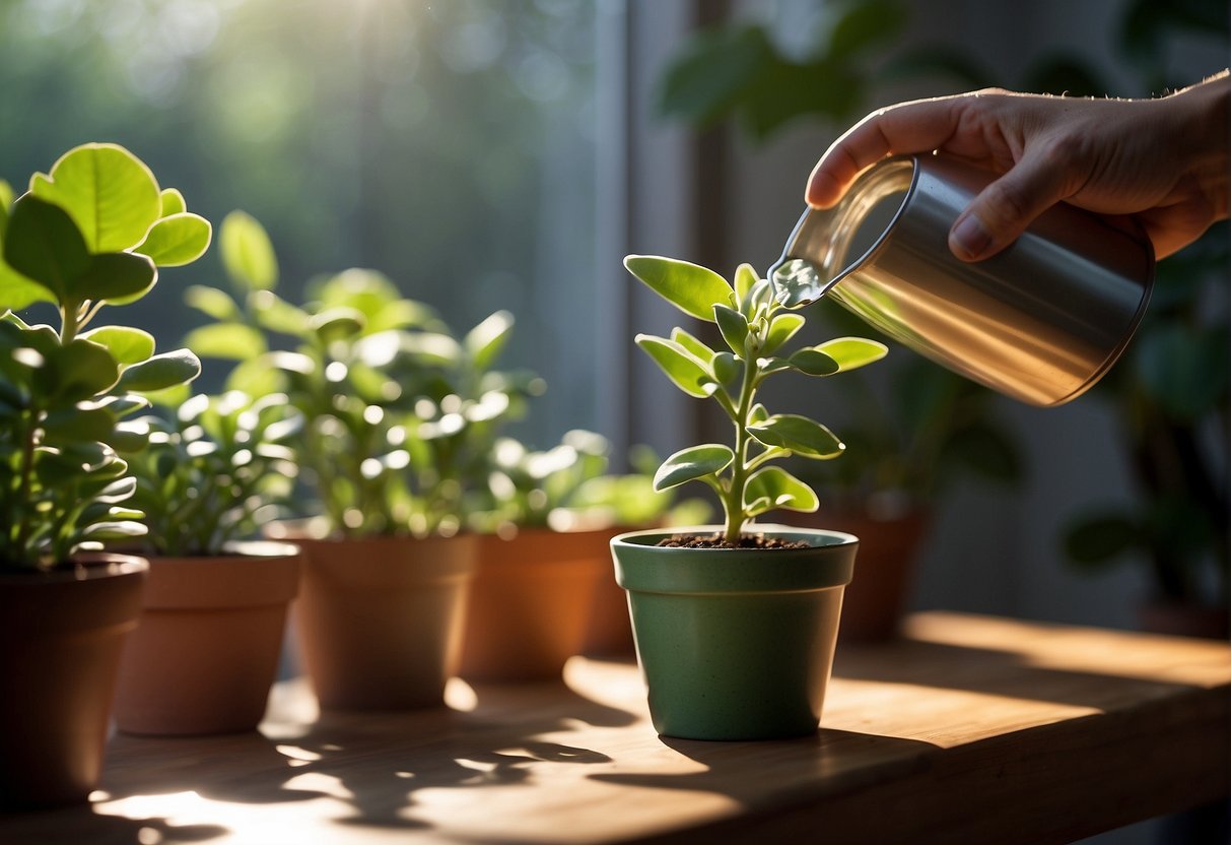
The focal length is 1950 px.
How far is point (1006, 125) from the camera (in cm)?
81.7
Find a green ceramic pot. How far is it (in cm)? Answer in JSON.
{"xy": [735, 631], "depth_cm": 76.4}
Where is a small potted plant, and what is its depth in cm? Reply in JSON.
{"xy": [357, 472], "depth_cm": 91.6}
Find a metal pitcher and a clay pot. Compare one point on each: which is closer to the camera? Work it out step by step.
Metal pitcher: at (980, 303), depth ≈ 77.6 cm
Clay pot: at (382, 620), depth ≈ 87.9 cm
Depths: 77.6 < 87.9
Closer to the camera: metal pitcher
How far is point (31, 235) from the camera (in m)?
0.687
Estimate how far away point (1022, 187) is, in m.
0.764
